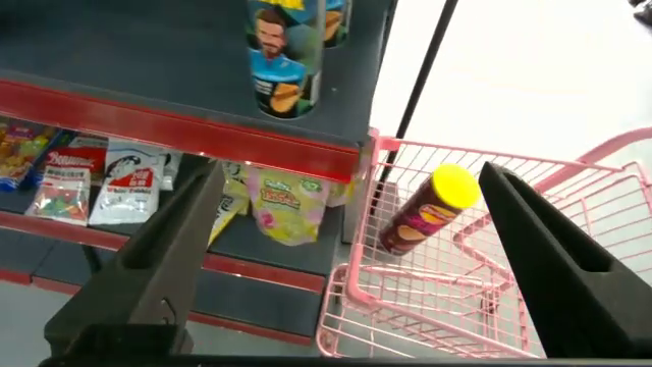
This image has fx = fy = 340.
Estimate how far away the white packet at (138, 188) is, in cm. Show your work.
True size: about 11.4 cm
Edge pixels: (104, 181), (158, 193)
Size in the image = sqrt((158 - 104)^2 + (193 - 181)^2) = 55 px
Distance from the camera = focal length * true size / size in the image = 340 * 11.4 / 55 = 70.5 cm
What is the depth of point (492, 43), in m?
2.16
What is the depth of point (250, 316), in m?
0.97
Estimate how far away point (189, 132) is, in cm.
33.1
